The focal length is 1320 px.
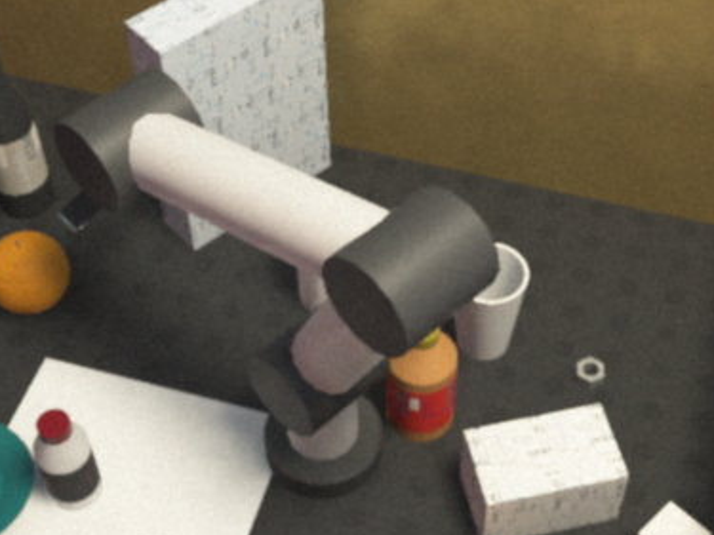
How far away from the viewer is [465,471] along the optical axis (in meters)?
1.208

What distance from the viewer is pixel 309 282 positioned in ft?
4.331

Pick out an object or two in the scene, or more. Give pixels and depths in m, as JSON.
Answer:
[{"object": "box", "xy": [541, 475], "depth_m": 1.149}]

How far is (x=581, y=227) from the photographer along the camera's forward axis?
1.428 metres

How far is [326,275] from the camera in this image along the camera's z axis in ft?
3.013

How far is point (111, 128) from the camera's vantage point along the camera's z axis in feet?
3.426
